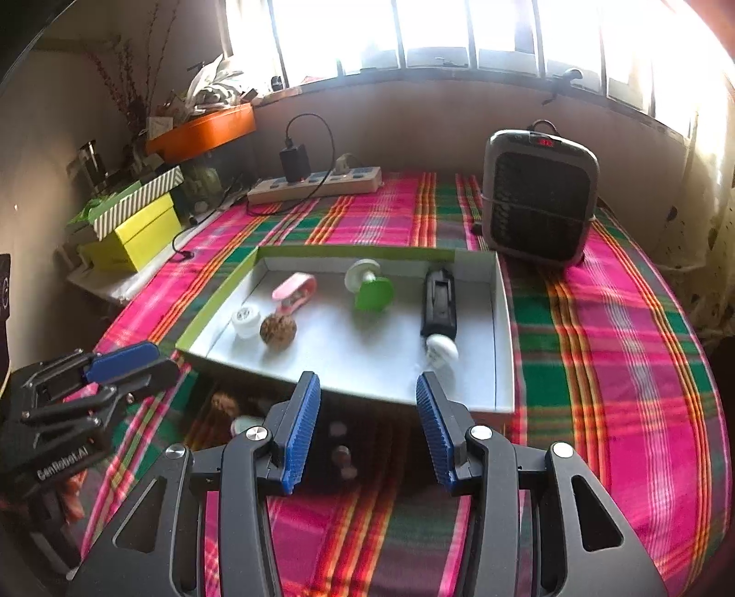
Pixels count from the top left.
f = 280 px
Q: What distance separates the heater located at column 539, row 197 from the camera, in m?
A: ~0.208 m.
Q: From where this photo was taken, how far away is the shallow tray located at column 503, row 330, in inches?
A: ~6.9 in.
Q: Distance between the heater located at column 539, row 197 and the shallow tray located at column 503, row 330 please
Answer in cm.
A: ~13.8 cm.
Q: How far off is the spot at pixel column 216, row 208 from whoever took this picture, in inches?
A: ~21.3 in.
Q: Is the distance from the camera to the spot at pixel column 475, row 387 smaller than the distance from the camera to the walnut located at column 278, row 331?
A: Yes.
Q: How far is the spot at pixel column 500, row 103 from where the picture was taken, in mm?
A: ~381 mm.
